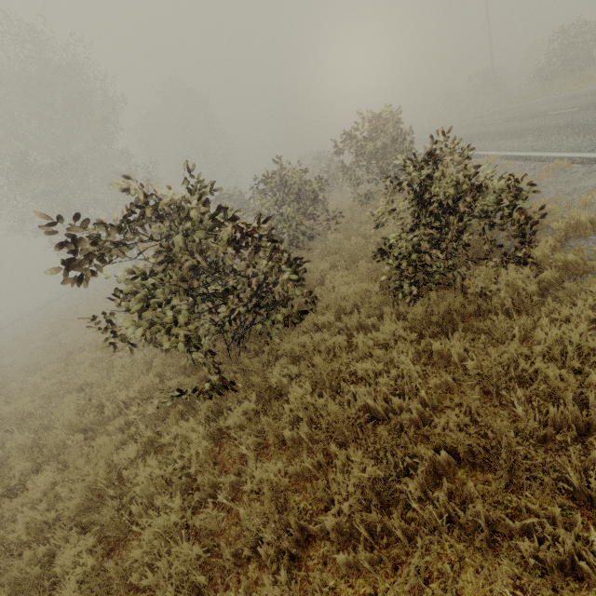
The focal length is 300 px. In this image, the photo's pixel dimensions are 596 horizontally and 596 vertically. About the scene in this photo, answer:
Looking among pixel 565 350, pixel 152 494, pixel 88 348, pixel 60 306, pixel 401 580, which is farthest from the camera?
pixel 60 306

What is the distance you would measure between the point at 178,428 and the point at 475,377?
4061 millimetres

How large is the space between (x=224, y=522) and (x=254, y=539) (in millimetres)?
707

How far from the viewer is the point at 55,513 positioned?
4.30 metres

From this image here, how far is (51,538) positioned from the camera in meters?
3.90

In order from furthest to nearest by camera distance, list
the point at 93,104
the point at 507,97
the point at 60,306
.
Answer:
the point at 60,306, the point at 507,97, the point at 93,104

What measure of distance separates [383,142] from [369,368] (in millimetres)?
9549

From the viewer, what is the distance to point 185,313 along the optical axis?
3.91 metres

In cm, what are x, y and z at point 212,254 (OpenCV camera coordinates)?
(-157, -80, 548)

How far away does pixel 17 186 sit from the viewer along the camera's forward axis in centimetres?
1962

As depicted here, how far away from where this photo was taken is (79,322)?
1594cm

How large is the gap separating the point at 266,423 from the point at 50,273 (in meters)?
3.29

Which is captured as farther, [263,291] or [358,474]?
[263,291]

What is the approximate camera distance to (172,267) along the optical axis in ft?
13.8

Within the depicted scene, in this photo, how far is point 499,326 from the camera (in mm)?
3943

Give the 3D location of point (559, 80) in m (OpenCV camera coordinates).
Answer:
(18.63, -15.51, 21.25)

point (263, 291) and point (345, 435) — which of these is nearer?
point (345, 435)

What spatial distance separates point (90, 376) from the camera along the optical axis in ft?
26.4

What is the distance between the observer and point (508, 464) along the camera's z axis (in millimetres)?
2584

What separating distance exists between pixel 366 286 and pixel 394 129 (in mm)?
8580

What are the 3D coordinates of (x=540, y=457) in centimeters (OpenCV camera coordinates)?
(185, 122, 227)

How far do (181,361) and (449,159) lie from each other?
21.0 ft

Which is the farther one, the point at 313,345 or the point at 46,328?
the point at 46,328
